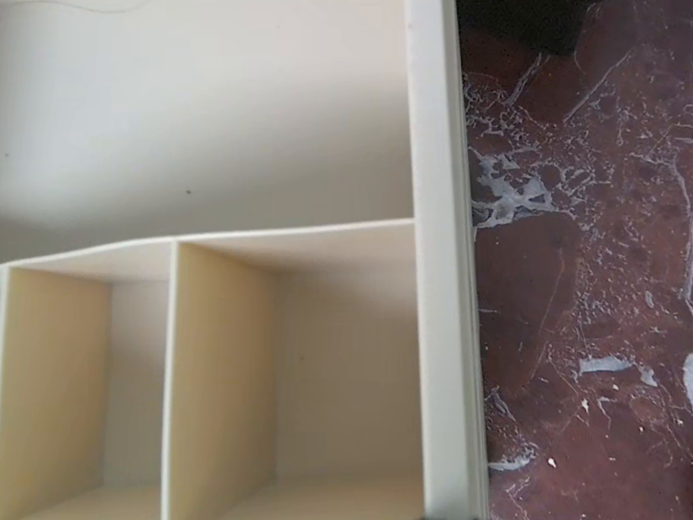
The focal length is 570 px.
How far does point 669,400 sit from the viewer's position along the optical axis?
0.336 m

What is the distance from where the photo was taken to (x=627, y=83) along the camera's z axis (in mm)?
364

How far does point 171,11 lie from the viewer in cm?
18.0

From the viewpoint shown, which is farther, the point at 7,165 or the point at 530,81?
the point at 530,81

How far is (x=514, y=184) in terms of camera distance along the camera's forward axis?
1.243 feet

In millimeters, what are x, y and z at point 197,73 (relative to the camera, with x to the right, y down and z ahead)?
(-42, -52, 175)

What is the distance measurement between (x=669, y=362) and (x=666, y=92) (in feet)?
0.564

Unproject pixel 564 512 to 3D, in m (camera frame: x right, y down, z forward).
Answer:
(0.140, 0.149, 0.347)

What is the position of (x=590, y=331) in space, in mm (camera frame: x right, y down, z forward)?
(162, 44, 354)

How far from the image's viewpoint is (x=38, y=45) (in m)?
0.188

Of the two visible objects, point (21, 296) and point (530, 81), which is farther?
point (530, 81)

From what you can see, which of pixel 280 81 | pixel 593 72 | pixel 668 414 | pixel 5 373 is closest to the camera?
pixel 5 373

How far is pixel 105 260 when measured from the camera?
0.474 ft

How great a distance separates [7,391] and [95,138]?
0.070 meters

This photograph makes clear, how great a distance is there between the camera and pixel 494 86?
0.391 meters

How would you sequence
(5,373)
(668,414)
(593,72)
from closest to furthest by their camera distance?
1. (5,373)
2. (668,414)
3. (593,72)

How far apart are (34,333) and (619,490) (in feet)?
1.086

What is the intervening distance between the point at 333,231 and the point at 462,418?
0.048 metres

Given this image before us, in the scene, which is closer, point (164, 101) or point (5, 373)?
point (5, 373)

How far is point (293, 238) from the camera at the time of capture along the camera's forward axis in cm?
12.7

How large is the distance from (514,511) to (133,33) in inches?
12.74

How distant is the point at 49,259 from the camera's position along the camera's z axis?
0.472ft

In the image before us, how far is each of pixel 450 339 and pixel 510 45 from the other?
0.355 m
